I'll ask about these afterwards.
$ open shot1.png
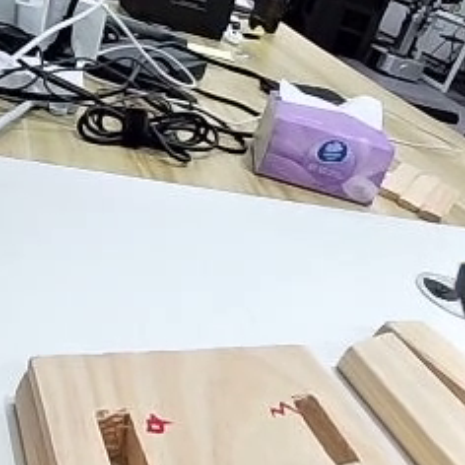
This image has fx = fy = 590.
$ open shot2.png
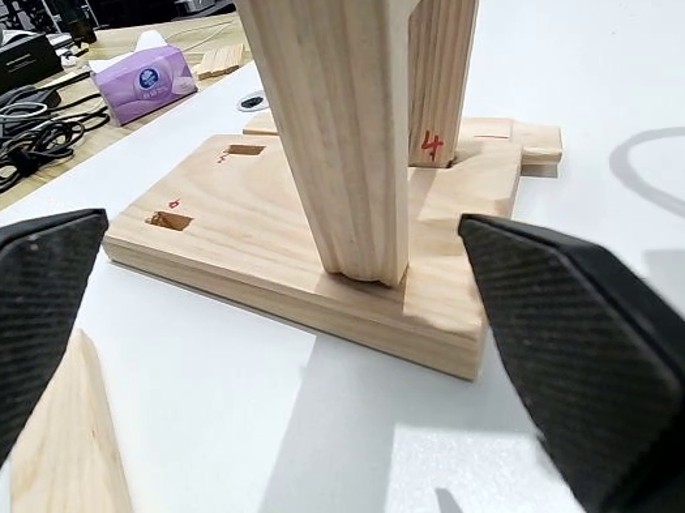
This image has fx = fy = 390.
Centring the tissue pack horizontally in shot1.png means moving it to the left.
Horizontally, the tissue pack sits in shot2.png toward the left.
